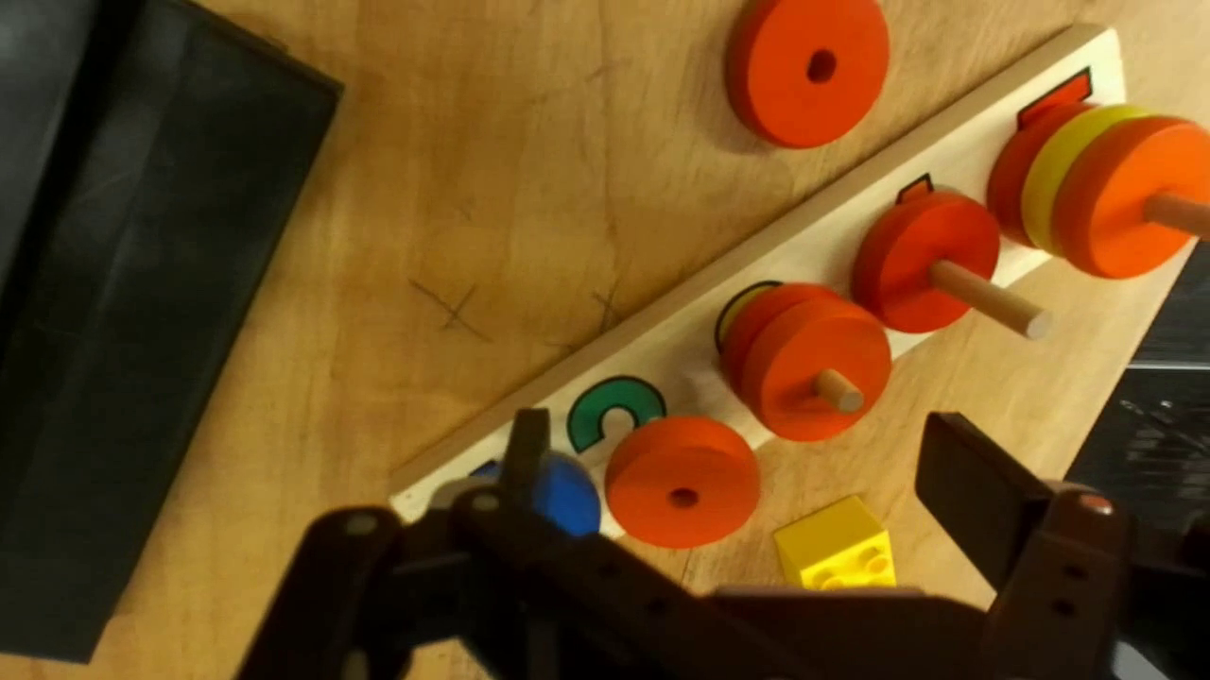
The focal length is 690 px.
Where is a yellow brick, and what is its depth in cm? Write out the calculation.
Position in the image: (832, 543)
Edge pixels: (779, 561), (888, 537)
Size in pixels = √((888 - 779)² + (561 - 537)²) = 112 px
True size ≈ 3.5 cm
Distance = focal length · true size / size in pixels = 690 · 3.5 / 112 = 21.6 cm
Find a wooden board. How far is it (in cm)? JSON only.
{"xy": [700, 351], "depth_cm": 17.8}
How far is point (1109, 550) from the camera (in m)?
0.10
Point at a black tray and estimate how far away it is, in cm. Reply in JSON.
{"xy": [169, 312], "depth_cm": 13.8}
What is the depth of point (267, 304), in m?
0.16
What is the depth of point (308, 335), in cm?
16.2
